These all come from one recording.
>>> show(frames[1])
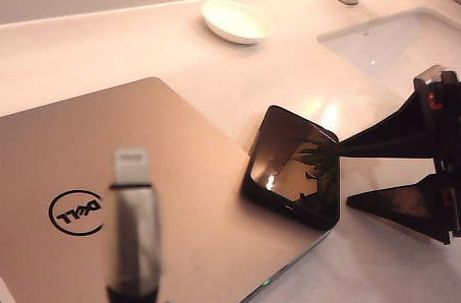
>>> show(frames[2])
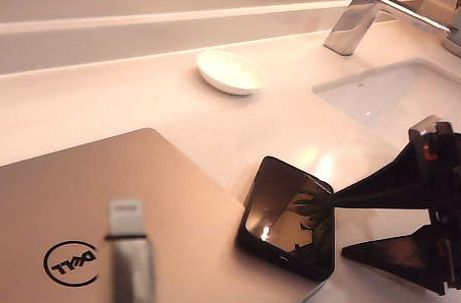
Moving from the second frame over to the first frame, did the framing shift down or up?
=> down
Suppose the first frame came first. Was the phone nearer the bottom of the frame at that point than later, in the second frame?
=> no
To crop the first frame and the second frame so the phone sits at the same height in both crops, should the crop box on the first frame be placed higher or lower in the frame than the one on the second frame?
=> higher
